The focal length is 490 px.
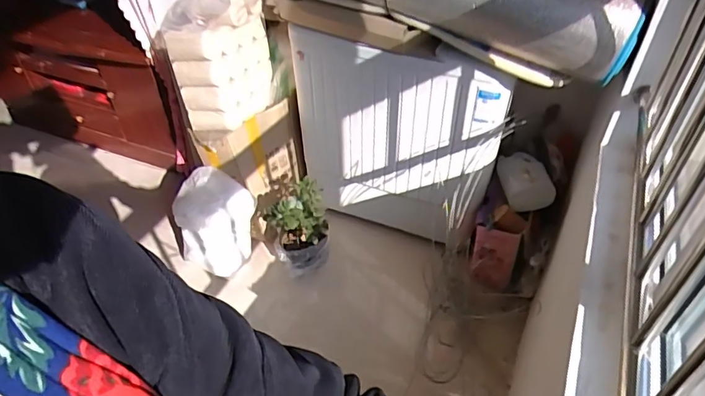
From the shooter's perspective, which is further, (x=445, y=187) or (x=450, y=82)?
(x=445, y=187)

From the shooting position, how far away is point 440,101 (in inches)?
57.39

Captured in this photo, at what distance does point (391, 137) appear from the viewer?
5.319 ft

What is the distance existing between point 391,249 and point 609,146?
3.050 feet

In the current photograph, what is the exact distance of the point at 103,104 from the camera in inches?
77.79

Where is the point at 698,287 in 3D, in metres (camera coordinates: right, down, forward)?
(0.509, 0.132, 0.720)

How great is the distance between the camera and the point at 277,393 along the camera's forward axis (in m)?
0.277

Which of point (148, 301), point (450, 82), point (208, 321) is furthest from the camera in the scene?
point (450, 82)

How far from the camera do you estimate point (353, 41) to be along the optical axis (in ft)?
4.576

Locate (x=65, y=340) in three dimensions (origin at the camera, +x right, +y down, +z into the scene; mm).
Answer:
(-109, 54, 185)

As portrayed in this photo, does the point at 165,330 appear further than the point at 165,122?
No

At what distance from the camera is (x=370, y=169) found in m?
1.741

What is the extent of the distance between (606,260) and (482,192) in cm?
72.2

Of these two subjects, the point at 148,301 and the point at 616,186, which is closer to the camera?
the point at 148,301

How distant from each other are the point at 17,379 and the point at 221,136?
141.5 cm

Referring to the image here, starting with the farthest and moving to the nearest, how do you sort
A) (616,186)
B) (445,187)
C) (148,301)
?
1. (445,187)
2. (616,186)
3. (148,301)

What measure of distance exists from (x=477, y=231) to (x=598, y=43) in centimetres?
69.1

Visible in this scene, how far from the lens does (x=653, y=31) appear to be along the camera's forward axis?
117.3cm

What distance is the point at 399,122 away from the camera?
1567 mm

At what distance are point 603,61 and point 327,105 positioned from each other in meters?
0.825

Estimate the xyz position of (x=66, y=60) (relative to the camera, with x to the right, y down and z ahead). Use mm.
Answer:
(-1052, -505, 1803)

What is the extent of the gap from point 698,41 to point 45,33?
6.281 feet

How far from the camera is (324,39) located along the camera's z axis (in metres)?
1.425
